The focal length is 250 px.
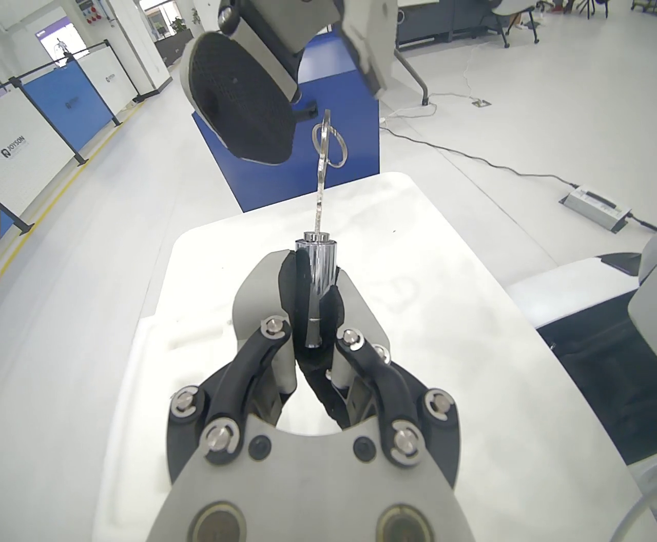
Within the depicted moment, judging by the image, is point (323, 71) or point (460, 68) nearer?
point (323, 71)

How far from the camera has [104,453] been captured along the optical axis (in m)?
0.888

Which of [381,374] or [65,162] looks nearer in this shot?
[381,374]

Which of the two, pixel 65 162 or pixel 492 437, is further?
pixel 65 162

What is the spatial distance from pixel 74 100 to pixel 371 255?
5.087 meters

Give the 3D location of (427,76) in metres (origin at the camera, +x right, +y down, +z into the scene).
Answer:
(1.220, -2.138, 2.521)

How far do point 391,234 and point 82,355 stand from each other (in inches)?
63.62

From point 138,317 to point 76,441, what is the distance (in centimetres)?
58.9

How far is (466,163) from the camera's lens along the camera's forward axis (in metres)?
1.528

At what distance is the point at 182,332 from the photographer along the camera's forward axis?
0.404 meters

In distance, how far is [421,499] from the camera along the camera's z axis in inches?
1.95

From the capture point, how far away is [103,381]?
1.091m

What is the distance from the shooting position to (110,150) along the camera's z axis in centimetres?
320.3

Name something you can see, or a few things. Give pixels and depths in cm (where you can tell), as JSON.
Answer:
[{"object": "key", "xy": [322, 169]}, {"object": "lock", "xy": [319, 257], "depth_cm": 11.1}]

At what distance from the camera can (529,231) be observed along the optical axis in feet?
3.719

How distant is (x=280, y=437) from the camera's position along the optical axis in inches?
2.40

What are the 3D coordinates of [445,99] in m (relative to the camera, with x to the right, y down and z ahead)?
(1.180, -1.584, 2.126)

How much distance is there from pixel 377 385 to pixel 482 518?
29.2 cm
